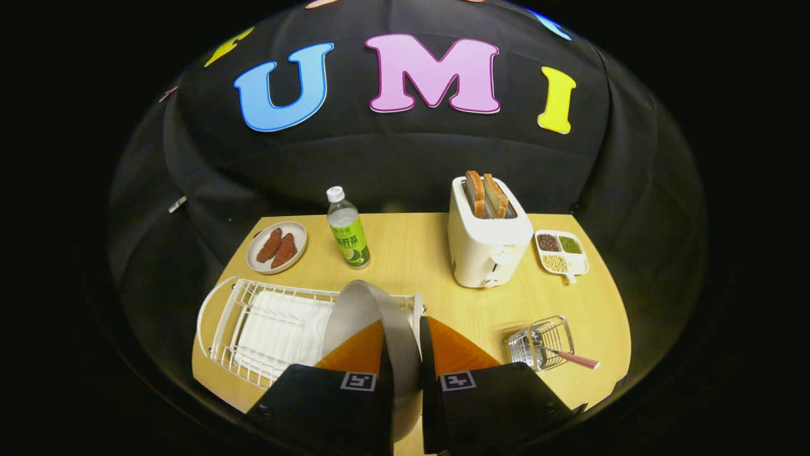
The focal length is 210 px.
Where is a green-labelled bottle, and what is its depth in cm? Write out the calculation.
Position in the image: (348, 228)
Edge pixels: (332, 232), (361, 222)
Apparent size = √((361 - 332)² + (232 - 222)²) = 31 px
Actual size ≈ 5.6 cm
Distance from the camera = focal length × actual size / apparent size = 210 × 5.6 / 31 = 37.9 cm
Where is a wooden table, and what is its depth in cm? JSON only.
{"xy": [411, 253], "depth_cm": 47.6}
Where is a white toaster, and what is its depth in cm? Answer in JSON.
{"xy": [488, 241], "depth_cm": 29.3}
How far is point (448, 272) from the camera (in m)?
0.43
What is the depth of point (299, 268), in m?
0.44
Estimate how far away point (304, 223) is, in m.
0.58
